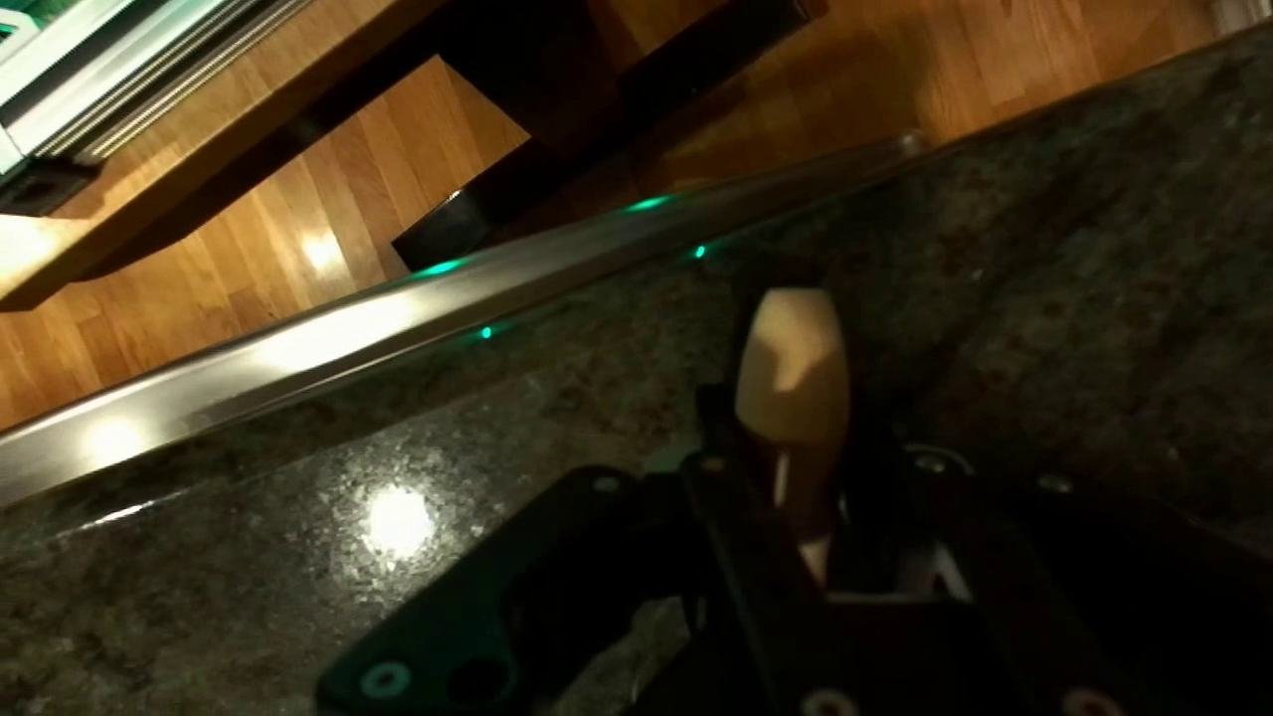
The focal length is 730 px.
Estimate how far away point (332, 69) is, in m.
0.364
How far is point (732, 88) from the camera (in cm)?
103.3
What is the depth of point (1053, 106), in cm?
18.0
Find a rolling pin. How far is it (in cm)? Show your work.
Pixel: (793, 367)
Endpoints: (751, 436), (846, 436)
Span in pixels = 846 - 751 = 95 px
Physical span ≈ 1.9 cm
Distance = focal length * physical span / span in pixels = 730 * 1.9 / 95 = 14.6 cm
